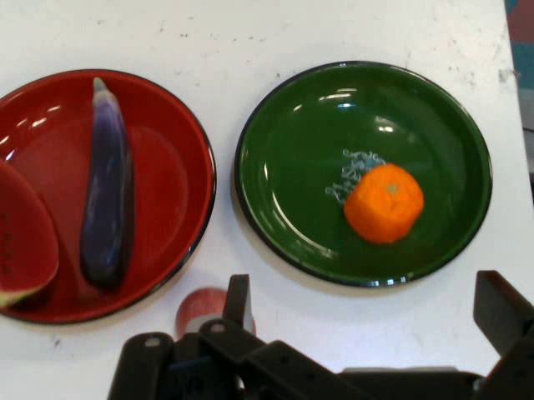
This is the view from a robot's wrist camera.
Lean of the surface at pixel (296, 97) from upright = 40 deg
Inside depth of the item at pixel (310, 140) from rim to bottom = 27 millimetres
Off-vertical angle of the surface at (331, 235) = 89 deg
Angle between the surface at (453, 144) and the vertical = 53 deg
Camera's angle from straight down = 23 deg
